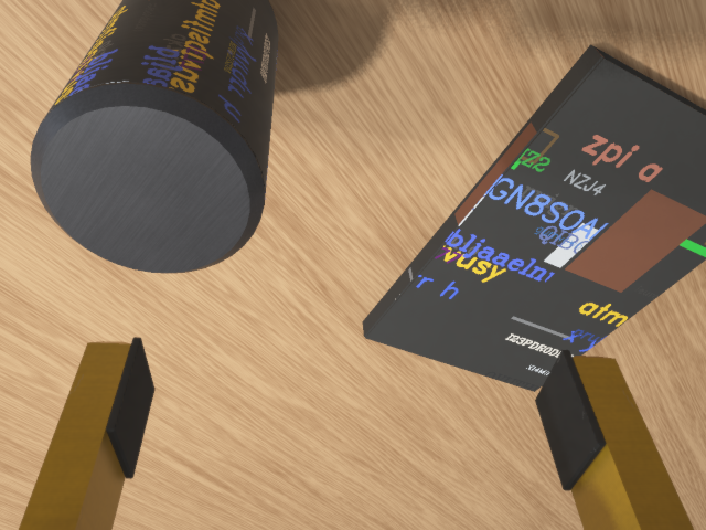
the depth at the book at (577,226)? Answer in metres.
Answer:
0.321 m
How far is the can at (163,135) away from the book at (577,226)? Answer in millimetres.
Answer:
244 mm
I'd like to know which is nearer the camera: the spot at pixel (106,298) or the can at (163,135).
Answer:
the can at (163,135)
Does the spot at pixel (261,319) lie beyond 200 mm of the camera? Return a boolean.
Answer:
true
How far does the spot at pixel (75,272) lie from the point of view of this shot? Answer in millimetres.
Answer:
339 mm
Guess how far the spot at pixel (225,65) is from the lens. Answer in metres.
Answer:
0.166 m
